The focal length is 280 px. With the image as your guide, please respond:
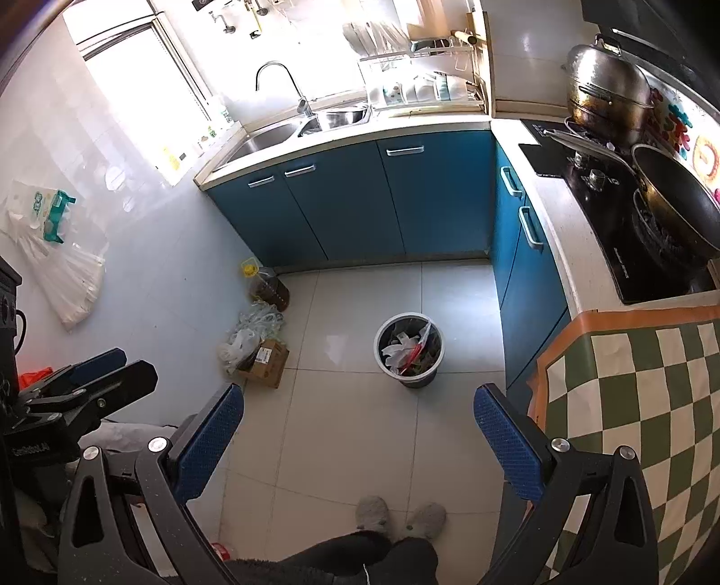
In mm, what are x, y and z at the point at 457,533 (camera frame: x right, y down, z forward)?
(375, 853, 729)

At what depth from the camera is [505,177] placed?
2.147ft

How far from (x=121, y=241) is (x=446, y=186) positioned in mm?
1208

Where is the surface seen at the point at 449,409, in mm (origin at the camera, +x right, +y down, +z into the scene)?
(367, 417, 1014)

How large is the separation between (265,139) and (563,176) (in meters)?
1.326

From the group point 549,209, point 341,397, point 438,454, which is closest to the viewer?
point 549,209

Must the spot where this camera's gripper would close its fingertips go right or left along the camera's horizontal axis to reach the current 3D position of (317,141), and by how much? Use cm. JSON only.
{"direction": "left", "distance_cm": 14.6}

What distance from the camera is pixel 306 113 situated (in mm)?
1099

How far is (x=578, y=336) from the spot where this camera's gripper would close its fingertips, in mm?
384

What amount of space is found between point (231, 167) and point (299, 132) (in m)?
0.334

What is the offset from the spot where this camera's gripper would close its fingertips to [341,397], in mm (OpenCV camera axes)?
(-68, 367, 1039)

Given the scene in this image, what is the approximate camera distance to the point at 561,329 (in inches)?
16.72

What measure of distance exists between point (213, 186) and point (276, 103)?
1.823 ft

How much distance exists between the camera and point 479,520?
732mm

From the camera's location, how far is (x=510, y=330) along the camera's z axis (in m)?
0.870

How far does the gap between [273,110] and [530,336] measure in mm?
1511

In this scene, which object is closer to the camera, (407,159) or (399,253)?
(407,159)

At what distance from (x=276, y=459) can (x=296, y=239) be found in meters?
1.056

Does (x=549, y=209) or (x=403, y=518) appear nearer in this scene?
(x=549, y=209)

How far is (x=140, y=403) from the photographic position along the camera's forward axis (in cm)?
72.1

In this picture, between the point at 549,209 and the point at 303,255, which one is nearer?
the point at 549,209

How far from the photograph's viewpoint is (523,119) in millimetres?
643

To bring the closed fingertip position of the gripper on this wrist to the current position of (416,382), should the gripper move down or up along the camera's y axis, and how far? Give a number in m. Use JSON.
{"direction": "down", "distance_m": 0.241}

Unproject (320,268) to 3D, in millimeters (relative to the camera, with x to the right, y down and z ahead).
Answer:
(-213, -203, 1592)

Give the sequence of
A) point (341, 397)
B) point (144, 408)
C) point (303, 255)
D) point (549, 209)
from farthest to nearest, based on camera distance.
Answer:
1. point (303, 255)
2. point (341, 397)
3. point (144, 408)
4. point (549, 209)

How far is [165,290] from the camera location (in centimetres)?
89.9

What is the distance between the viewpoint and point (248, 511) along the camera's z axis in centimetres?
95.6
